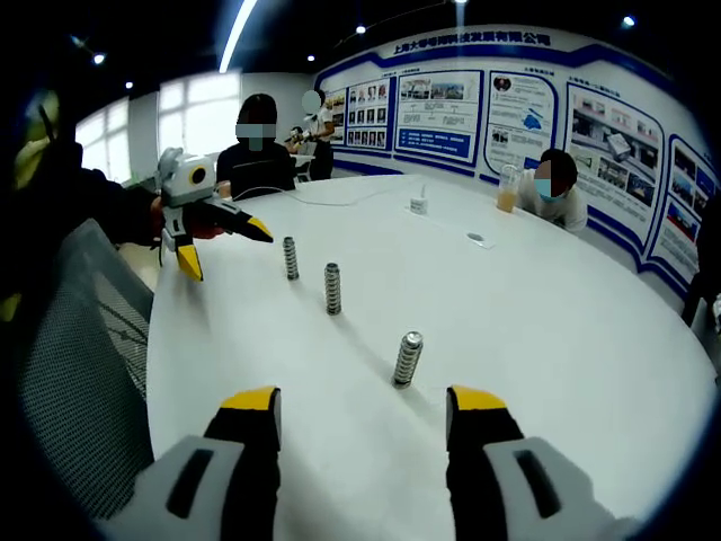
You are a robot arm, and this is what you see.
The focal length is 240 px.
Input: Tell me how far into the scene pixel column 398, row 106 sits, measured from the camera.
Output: 94.6 inches.
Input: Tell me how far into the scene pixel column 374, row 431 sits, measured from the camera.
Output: 5.8 inches.
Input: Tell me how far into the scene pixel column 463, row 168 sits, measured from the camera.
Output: 82.4 inches.
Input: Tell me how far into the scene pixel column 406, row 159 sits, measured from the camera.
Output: 105.7 inches.
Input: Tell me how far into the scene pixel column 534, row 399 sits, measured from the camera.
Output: 6.2 inches.
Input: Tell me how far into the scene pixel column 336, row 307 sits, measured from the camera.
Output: 9.9 inches.
